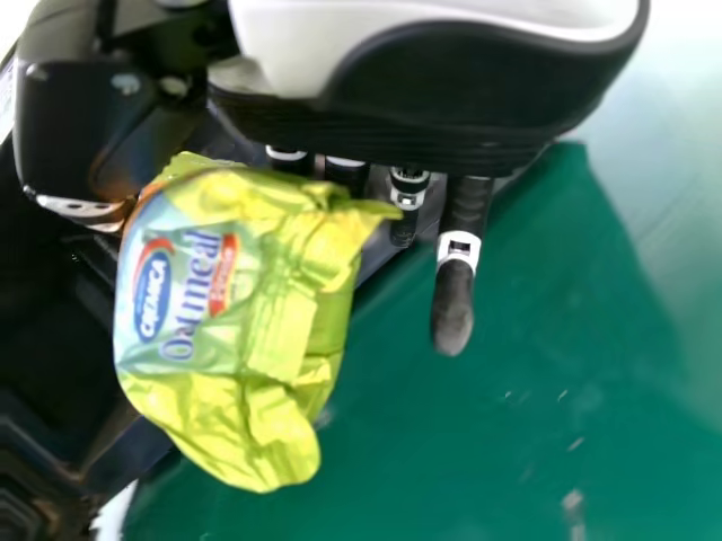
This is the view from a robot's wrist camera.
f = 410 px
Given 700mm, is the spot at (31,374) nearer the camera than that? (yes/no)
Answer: yes
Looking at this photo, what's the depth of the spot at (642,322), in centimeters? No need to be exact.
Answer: 12
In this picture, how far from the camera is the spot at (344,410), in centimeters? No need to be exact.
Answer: 19
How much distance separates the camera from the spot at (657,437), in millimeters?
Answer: 86
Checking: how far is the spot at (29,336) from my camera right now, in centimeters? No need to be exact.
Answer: 33
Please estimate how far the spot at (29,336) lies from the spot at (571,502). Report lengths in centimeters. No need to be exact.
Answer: 48
